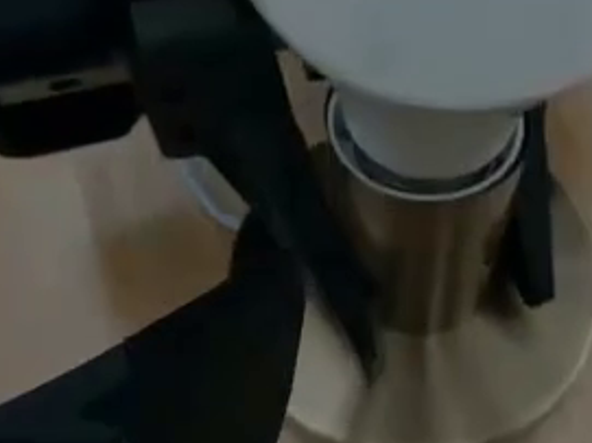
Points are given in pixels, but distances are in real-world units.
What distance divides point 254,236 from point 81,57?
59mm

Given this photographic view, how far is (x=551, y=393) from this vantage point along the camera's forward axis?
0.176 meters

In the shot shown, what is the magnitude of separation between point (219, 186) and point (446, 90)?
145 millimetres

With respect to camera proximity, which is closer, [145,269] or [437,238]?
[437,238]

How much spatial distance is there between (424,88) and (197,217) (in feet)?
0.472

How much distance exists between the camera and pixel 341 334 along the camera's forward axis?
0.583 feet

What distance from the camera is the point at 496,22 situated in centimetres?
7.9

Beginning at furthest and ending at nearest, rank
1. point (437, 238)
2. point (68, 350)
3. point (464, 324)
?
point (68, 350) > point (464, 324) > point (437, 238)

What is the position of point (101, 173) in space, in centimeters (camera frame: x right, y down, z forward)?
(-5.9, -1.5, 23.5)

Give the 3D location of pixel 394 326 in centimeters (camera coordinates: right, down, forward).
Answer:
(2.5, 2.6, 17.9)

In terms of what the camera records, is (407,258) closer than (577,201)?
Yes

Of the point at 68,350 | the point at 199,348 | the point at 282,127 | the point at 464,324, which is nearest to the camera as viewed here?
the point at 199,348

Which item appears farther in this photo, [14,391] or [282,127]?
[14,391]

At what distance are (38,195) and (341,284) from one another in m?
0.115

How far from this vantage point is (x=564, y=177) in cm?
21.3

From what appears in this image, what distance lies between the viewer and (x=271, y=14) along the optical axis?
0.296 feet

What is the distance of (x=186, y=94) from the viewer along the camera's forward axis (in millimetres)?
157

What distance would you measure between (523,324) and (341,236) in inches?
2.38

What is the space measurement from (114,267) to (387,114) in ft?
0.422

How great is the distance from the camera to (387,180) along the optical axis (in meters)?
0.129

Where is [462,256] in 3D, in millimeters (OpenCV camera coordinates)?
(35, 7, 146)

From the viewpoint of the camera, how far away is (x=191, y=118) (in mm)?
165

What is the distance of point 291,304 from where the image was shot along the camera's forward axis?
0.102 meters
